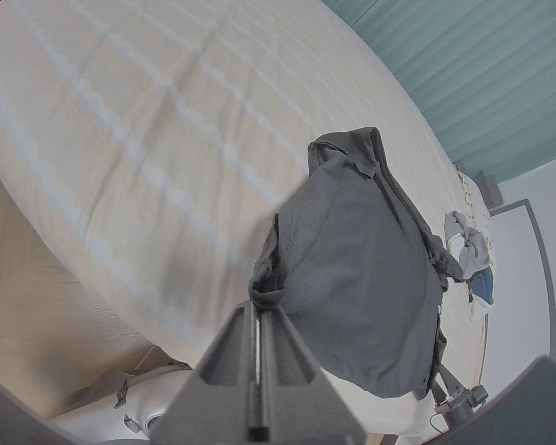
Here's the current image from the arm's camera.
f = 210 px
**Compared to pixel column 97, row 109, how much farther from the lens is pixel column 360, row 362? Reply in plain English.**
Pixel column 360, row 362 sits deeper in the scene than pixel column 97, row 109, by 4.1 inches.

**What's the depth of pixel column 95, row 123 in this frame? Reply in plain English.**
The scene depth at pixel column 95, row 123 is 5.0 inches.

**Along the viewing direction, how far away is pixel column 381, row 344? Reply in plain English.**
The distance between the lens and pixel column 381, row 344 is 10.2 inches.

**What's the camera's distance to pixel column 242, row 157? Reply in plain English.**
From the lens, pixel column 242, row 157 is about 8.3 inches away.

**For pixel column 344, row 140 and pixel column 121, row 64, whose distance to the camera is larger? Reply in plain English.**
As for pixel column 344, row 140 and pixel column 121, row 64, the farther away is pixel column 344, row 140.

